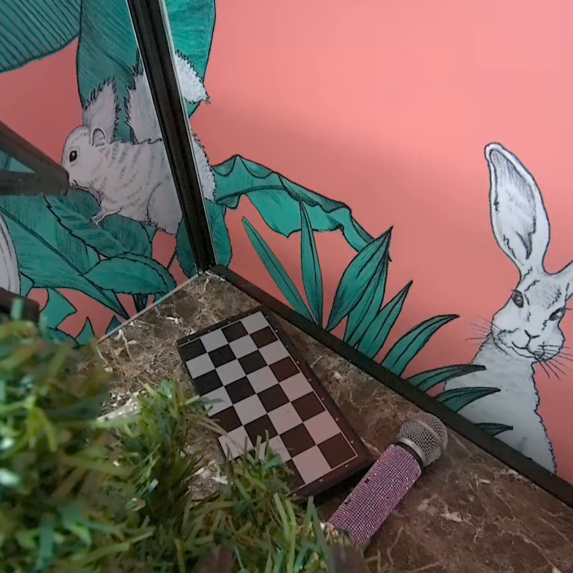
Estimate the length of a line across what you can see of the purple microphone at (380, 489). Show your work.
True span ~ 14.8 cm
Edges: (348, 531), (438, 418)
Span in pixels = sqrt((438 - 348)**2 + (531 - 418)**2) = 144 px
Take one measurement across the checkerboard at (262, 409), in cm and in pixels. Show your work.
True span ~ 13.9 cm
Edges: (219, 440), (314, 375)
Span in pixels = sqrt((314 - 219)**2 + (440 - 375)**2) = 115 px
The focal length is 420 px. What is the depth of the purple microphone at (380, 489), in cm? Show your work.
Distance = focal length * true span / span in pixels = 420 * 14.8 / 144 = 43.2 cm
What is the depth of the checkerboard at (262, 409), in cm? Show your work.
Distance = focal length * true span / span in pixels = 420 * 13.9 / 115 = 50.8 cm
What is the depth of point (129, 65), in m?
0.57
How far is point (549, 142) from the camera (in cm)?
32.4
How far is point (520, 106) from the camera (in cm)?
32.6
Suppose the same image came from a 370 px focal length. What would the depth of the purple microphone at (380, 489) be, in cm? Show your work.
Distance = focal length * true span / span in pixels = 370 * 14.8 / 144 = 38.0 cm
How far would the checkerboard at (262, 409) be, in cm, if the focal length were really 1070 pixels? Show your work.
Distance = focal length * true span / span in pixels = 1070 * 13.9 / 115 = 129.3 cm
